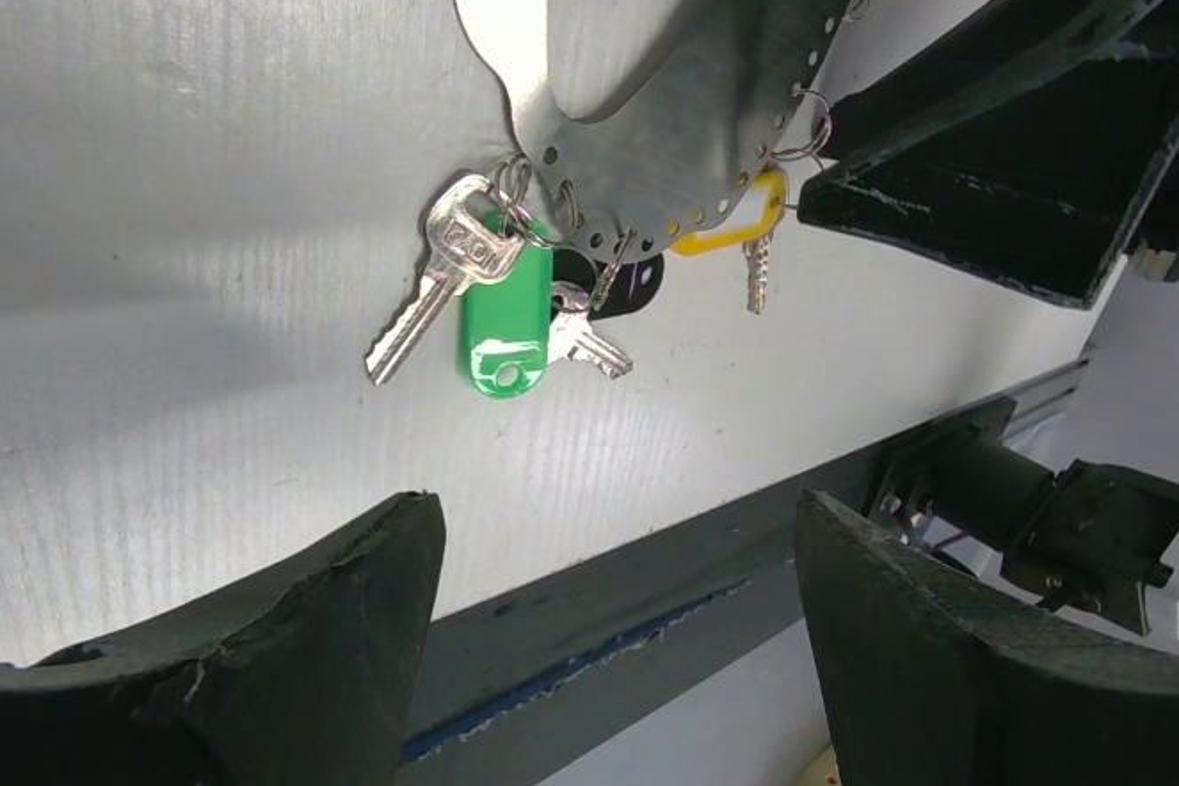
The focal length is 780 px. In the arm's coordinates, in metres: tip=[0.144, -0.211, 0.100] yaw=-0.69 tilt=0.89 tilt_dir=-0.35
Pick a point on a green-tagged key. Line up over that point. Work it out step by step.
Green-tagged key: at (504, 328)
Going straight down, the gripper lands at: (405, 381)
Error right in the image ~ 0.023 m
Error up in the image ~ 0.008 m
Image right, in the arm's axes = (cos(yaw), sin(yaw)) = (cos(-0.69), sin(-0.69)) = (0.771, -0.637)
Image up, in the arm's axes = (-sin(yaw), cos(yaw)) = (0.637, 0.771)
Move = error right * image right + error up * image up = 0.023 * (0.771, -0.637) + 0.008 * (0.637, 0.771) = (0.023, -0.008) m
New position = tip + move = (0.144, -0.211) + (0.023, -0.008) = (0.167, -0.219) m
Length of the move = sqrt(0.023**2 + (-0.008)**2) = 0.024 m
Lined up before the move (within 0.02 m)? 0.024 >= 0.02, so no
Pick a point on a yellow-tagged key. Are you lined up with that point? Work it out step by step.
Yellow-tagged key: at (751, 224)
Going straight down, the gripper lands at: (405, 381)
Error right in the image ~ 0.123 m
Error up in the image ~ 0.006 m
Image right, in the arm's axes = (cos(yaw), sin(yaw)) = (cos(-0.69), sin(-0.69)) = (0.771, -0.637)
Image up, in the arm's axes = (-sin(yaw), cos(yaw)) = (0.637, 0.771)
Move = error right * image right + error up * image up = 0.123 * (0.771, -0.637) + 0.006 * (0.637, 0.771) = (0.099, -0.074) m
New position = tip + move = (0.144, -0.211) + (0.099, -0.074) = (0.243, -0.285) m
Length of the move = sqrt(0.099**2 + (-0.074)**2) = 0.124 m
Lined up (within 0.02 m)? 0.124 >= 0.02, so no
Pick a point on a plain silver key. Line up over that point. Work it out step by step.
Plain silver key: at (472, 256)
Going straight down, the gripper lands at: (405, 381)
Error right in the image ~ 0.019 m
Error up in the image ~ 0.027 m
Image right, in the arm's axes = (cos(yaw), sin(yaw)) = (cos(-0.69), sin(-0.69)) = (0.771, -0.637)
Image up, in the arm's axes = (-sin(yaw), cos(yaw)) = (0.637, 0.771)
Move = error right * image right + error up * image up = 0.019 * (0.771, -0.637) + 0.027 * (0.637, 0.771) = (0.032, 0.009) m
New position = tip + move = (0.144, -0.211) + (0.032, 0.009) = (0.176, -0.202) m
Length of the move = sqrt(0.032**2 + 0.009**2) = 0.033 m
Lined up before the move (within 0.02 m)? 0.033 >= 0.02, so no
